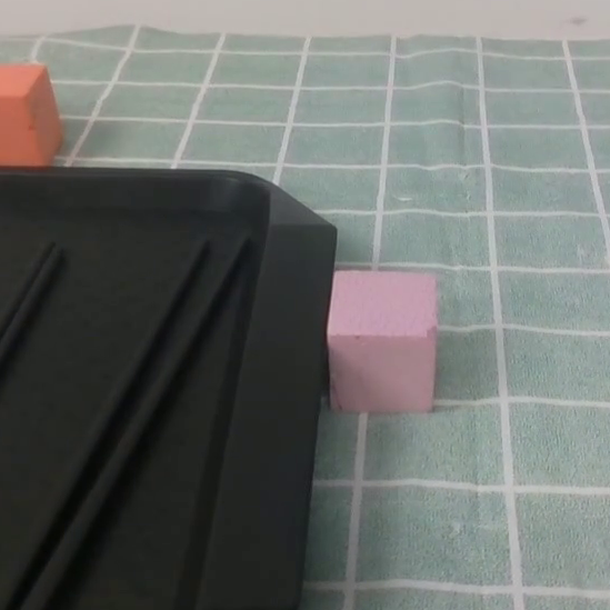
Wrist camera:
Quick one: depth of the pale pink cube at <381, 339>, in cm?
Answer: ~33.6 cm
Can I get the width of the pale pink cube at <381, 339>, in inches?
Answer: ~1.4 in
